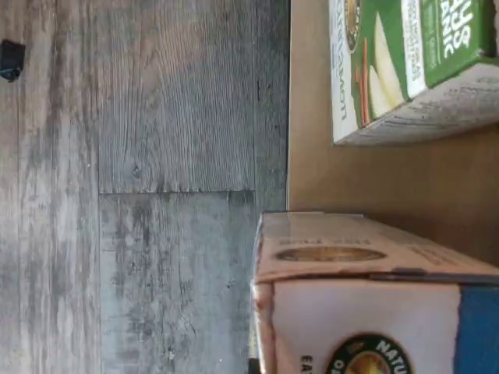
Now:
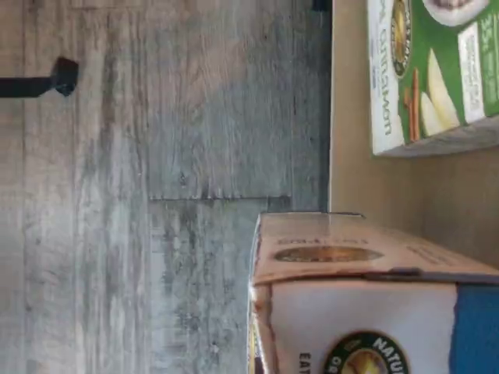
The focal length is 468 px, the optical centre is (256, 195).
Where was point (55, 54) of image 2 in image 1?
[1, 37]
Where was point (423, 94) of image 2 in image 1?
[371, 69]
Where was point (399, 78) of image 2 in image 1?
[351, 52]
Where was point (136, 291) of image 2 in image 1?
[84, 292]
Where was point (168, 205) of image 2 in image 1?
[120, 199]
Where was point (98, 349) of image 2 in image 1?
[45, 355]
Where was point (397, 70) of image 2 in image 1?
[349, 44]
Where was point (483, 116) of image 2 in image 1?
[424, 87]
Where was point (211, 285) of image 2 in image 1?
[167, 286]
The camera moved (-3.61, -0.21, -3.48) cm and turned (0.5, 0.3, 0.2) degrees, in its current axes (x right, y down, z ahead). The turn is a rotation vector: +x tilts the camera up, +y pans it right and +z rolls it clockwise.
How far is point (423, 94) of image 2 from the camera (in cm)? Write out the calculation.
Match in image 1: (371, 69)
Lens distortion: small
Without the rotation = (371, 69) rotated by (-0.5, -0.3, -0.2) degrees = (368, 73)
Parallax in x = 368 - 423 = -55 px
Pixels from centre = 368 - 256 = 112 px
Depth = (focal length * move right - pixels from centre * move ahead) / parallax = (468 * (-3.61) - 112 * (-3.48)) / (-55) = (-1689.48 - (-389.76)) / (-55) = -1299.72 / (-55) = 23.6 cm
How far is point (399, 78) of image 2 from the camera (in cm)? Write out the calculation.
Match in image 1: (351, 52)
Lens distortion: small
Without the rotation = (351, 52) rotated by (-0.5, -0.3, -0.2) degrees = (348, 56)
Parallax in x = 348 - 399 = -51 px
Pixels from centre = 348 - 256 = 92 px
Depth = (focal length * move right - pixels from centre * move ahead) / parallax = (468 * (-3.61) - 92 * (-3.48)) / (-51) = (-1689.48 - (-320.16)) / (-51) = -1369.32 / (-51) = 26.8 cm
